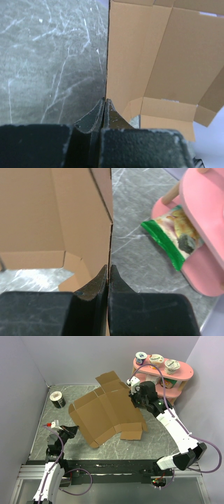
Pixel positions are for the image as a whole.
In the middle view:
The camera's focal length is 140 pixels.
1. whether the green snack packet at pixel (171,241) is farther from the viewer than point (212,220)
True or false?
true
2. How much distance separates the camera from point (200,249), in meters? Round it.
approximately 0.48 m
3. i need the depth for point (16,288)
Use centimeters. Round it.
approximately 40 cm
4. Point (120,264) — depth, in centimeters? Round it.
approximately 46 cm
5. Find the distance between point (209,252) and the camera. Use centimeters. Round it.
approximately 48 cm
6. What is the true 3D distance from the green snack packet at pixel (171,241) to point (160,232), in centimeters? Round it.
approximately 4 cm
